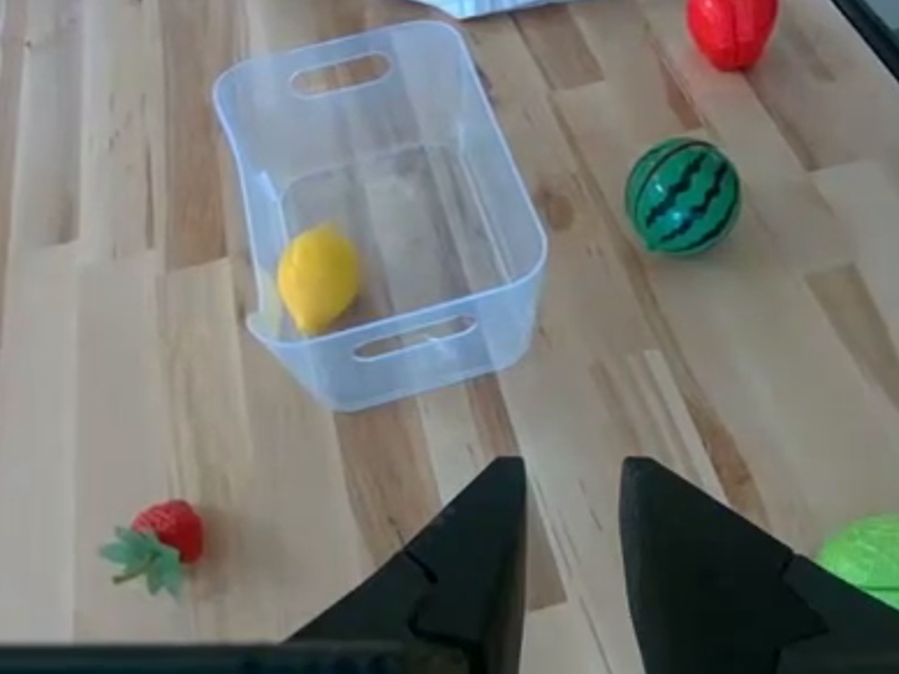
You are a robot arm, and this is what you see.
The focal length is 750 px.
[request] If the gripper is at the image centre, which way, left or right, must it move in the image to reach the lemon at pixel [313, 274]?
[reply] left
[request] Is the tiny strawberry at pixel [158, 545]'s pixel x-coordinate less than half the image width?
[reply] yes
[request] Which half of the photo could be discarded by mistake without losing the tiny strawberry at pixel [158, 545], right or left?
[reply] right
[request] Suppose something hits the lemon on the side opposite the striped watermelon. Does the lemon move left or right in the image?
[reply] right
